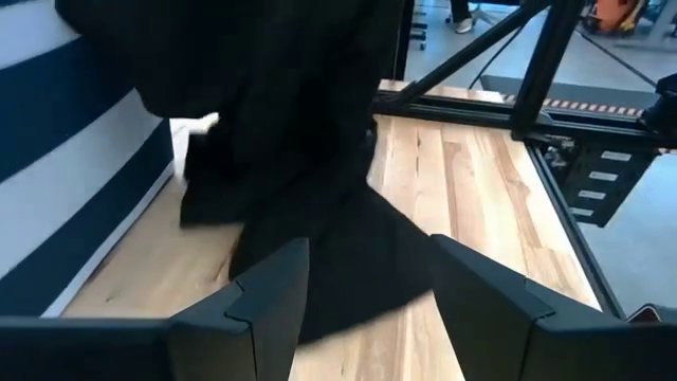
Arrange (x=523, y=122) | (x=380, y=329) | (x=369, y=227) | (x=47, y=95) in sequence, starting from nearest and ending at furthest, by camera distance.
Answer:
(x=47, y=95)
(x=380, y=329)
(x=369, y=227)
(x=523, y=122)

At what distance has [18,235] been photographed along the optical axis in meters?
0.23

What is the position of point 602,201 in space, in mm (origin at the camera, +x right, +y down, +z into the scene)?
(519, 15, 674)

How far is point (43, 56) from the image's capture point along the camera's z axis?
0.21 m

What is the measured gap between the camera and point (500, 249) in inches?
15.91

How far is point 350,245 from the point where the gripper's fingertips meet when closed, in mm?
278

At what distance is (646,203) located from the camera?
166.7 centimetres

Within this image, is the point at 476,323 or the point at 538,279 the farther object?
the point at 538,279

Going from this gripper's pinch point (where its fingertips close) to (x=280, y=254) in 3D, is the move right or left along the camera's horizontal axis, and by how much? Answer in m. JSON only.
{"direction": "left", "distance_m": 0.026}

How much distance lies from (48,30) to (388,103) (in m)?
0.53

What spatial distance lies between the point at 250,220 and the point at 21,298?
0.672 feet

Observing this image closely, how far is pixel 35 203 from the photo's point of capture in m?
0.24

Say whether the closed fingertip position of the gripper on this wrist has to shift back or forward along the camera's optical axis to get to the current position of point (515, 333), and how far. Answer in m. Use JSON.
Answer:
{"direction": "back", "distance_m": 0.046}

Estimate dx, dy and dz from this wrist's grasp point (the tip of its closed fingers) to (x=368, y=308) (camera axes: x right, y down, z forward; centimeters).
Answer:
(1.6, 9.2, 22.3)

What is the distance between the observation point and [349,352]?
30.0 cm

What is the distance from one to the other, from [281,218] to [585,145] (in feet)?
1.87

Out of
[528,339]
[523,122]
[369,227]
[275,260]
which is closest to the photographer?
[528,339]

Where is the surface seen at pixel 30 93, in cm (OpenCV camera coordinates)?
(-19.5, -6.3, 21.2)

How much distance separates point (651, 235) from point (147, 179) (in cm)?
193.5

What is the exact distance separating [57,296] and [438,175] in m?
0.47

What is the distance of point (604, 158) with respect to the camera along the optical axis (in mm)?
621

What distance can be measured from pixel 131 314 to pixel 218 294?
31.5 centimetres

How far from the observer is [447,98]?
0.69 metres

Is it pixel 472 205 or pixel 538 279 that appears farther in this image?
pixel 472 205

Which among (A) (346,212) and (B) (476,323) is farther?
(A) (346,212)

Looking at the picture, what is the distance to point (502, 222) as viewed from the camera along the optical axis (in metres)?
0.44

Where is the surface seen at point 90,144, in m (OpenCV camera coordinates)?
(-0.209, -0.041, 0.283)
